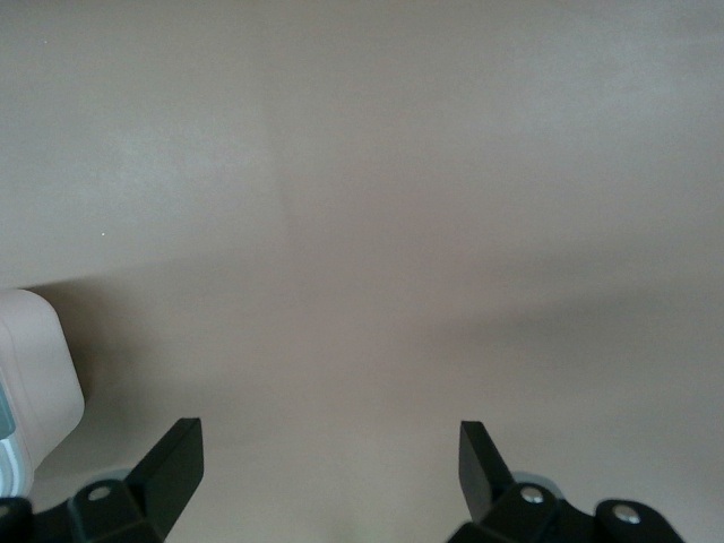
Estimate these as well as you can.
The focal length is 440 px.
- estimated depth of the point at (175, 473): 130 millimeters
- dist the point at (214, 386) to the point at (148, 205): 241 millimeters
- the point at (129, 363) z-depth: 561 millimeters
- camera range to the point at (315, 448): 582 millimeters
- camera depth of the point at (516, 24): 483 millimeters
